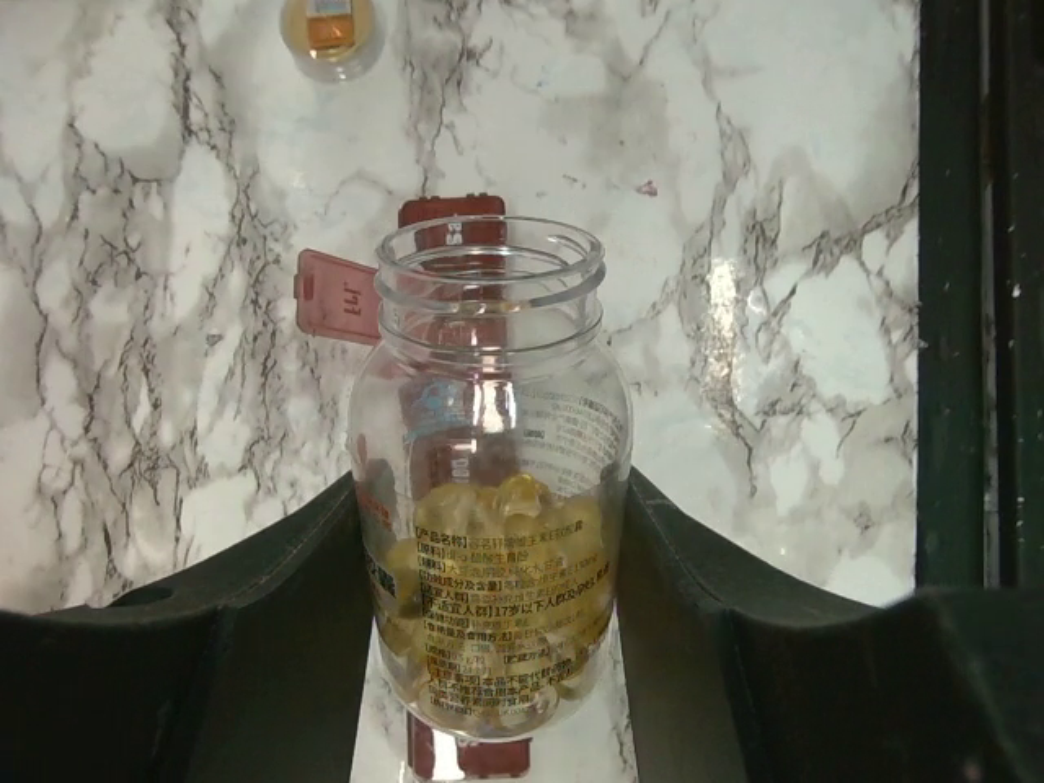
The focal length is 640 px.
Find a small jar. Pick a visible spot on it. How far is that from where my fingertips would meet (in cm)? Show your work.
Where the fingertips would meet: pixel (498, 480), depth ≈ 14.9 cm
Small jar: pixel (491, 415), depth ≈ 9.7 cm
Ahead = object depth - fingertip depth = 9.7 - 14.9 = -5.2 cm
Right of the fingertips ≈ 0.1 cm
Down from the fingertips ≈ -1.6 cm
Straight-line distance = sqrt(ahead^2 + right^2 + down^2) = sqrt((-5.2)^2 + 0.1^2 + (-1.6)^2) = 5.4 cm
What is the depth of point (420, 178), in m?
0.261
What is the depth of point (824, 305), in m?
0.248
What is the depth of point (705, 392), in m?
0.243
